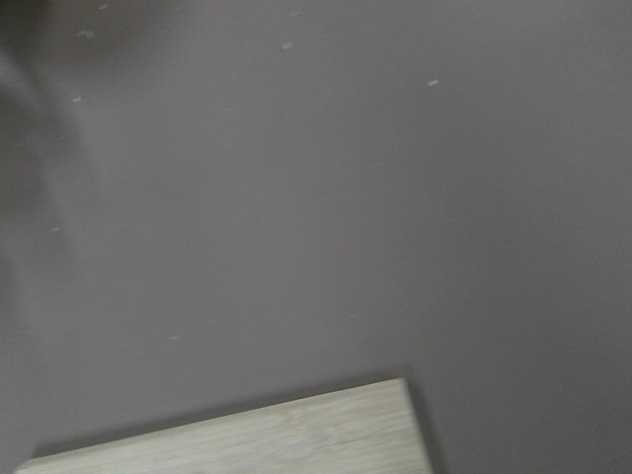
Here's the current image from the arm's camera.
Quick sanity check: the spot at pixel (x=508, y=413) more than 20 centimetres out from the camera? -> Yep
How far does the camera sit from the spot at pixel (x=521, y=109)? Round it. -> ~33 centimetres
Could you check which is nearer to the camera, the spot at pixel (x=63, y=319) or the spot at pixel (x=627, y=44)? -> The spot at pixel (x=627, y=44)
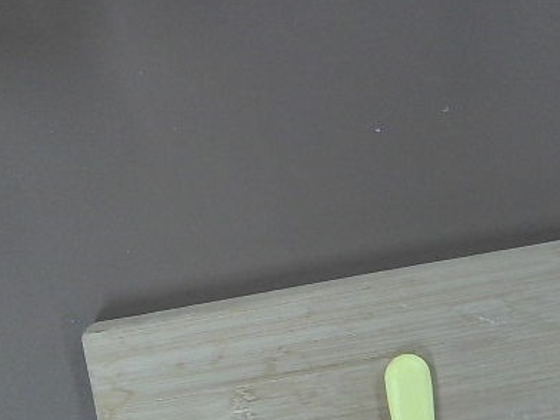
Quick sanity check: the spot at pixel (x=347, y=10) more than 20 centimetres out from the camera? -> Yep
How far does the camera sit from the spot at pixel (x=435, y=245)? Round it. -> ~34 centimetres
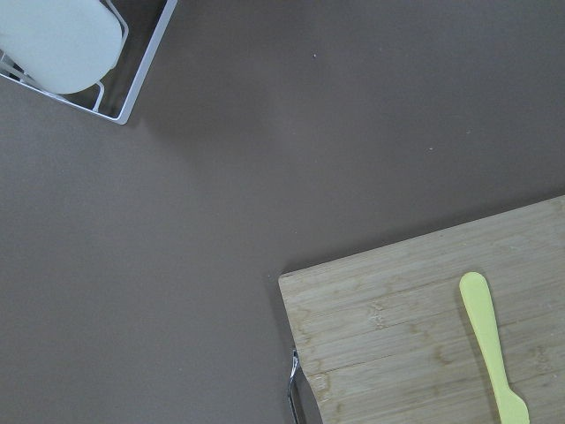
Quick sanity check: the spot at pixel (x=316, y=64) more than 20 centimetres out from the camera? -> Yep
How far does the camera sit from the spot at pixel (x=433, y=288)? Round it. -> ~33 centimetres
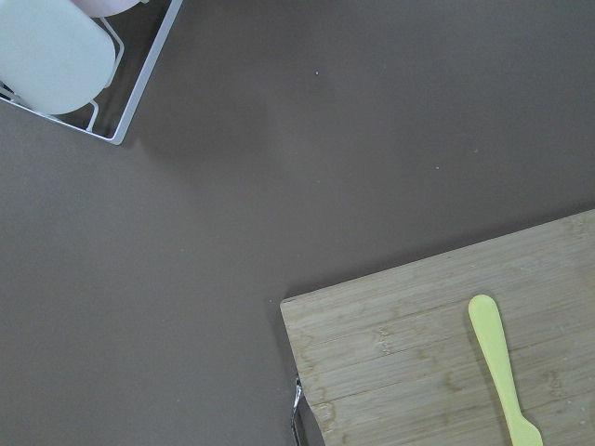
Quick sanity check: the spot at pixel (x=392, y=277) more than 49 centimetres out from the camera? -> Nope
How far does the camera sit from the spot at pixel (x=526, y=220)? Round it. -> ~36 centimetres
